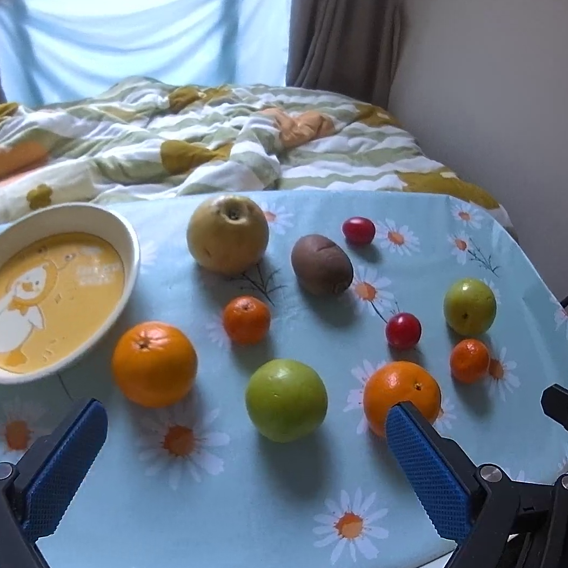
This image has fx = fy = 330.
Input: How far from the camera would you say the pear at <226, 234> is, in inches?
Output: 10.3 inches
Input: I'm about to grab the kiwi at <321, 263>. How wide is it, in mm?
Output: 47 millimeters
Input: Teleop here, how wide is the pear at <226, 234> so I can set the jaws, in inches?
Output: 2.7 inches
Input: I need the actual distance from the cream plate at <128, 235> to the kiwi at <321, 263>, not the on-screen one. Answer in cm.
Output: 16.8 centimeters
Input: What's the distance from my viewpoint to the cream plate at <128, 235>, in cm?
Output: 27.7 centimeters
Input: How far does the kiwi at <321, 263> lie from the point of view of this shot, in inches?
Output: 10.6 inches
